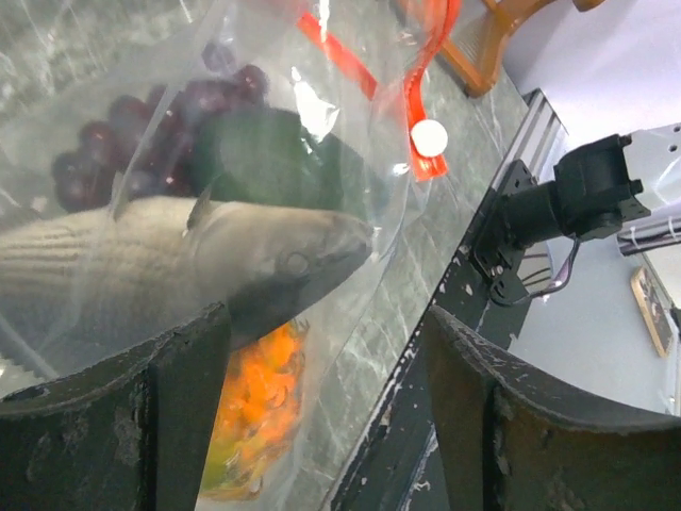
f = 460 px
Q1. Quick one: depth of the point at (464, 50)?
A1. roughly 568 mm

Q2. how far away is the point at (167, 44) from the camera in this shot
A2. roughly 322 mm

Q3. So how far away from us is the point at (540, 492) in this picture?
A3. roughly 62 mm

Q4. what's the real distance the point at (204, 423) to the point at (476, 268)
A4. roughly 404 mm

Q5. What distance separates the point at (476, 268) from the camera?
A5. roughly 483 mm

Q6. Depth to the point at (45, 401), please.
A6. roughly 71 mm

Q7. Depth ordering question: the point at (204, 423) in front of the point at (86, 118) relative to the camera? Return a boolean.
A7. true

